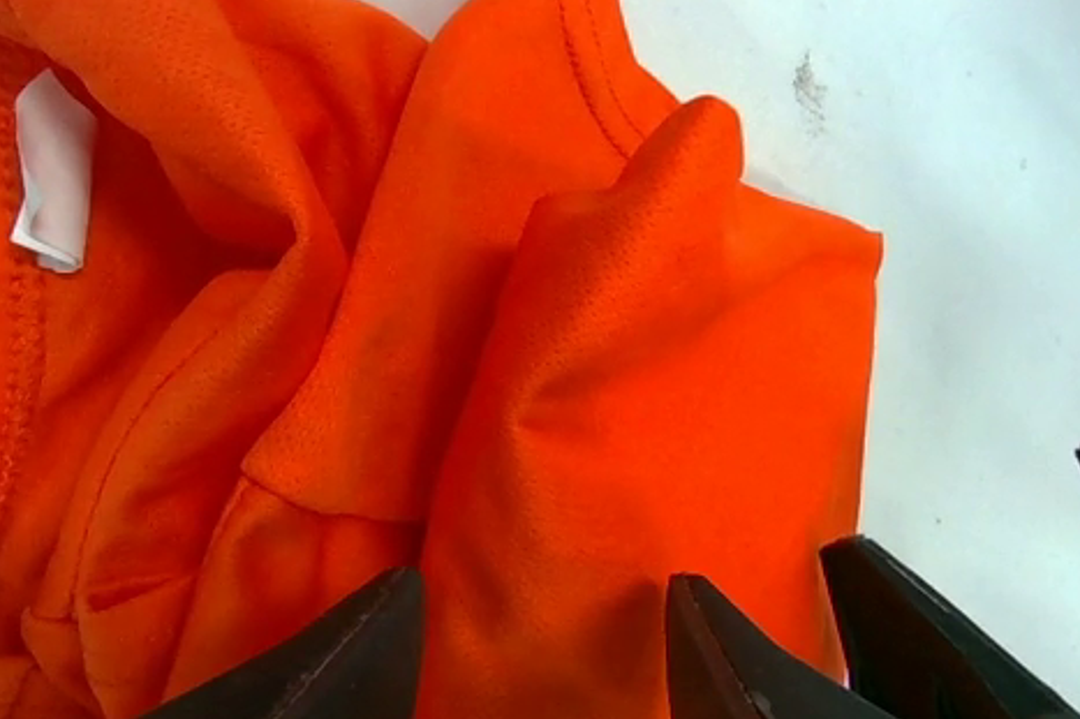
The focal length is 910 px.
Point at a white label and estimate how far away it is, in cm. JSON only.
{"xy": [52, 169], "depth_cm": 14.5}
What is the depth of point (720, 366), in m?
0.17
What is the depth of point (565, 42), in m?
0.19
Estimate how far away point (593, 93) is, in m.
0.20
